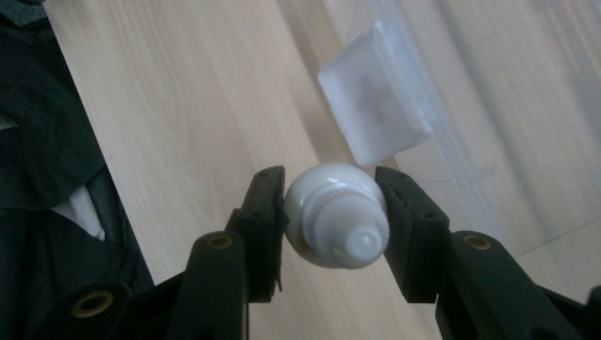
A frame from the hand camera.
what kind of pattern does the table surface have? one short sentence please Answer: it has a light wood grain pattern.
Is the spot at pixel (559, 88) or the small white round bottle at (338, 218) the nearer one? Answer: The small white round bottle at (338, 218).
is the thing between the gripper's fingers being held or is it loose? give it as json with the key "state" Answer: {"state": "held"}
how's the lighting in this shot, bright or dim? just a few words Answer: fairly soft and a bit dim
